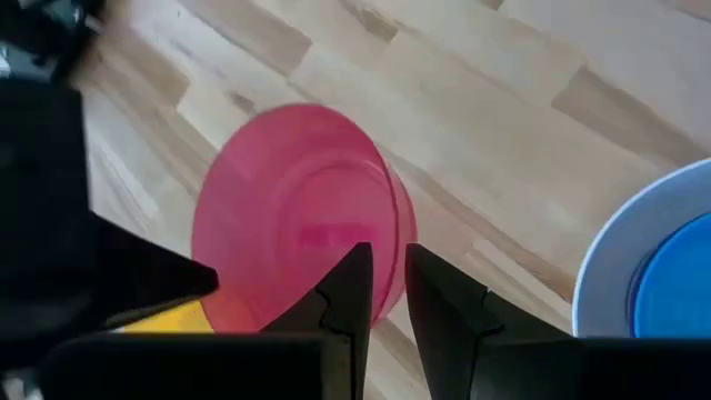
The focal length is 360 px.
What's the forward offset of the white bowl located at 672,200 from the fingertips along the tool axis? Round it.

0.06 m

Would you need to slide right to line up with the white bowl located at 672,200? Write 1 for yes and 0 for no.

1

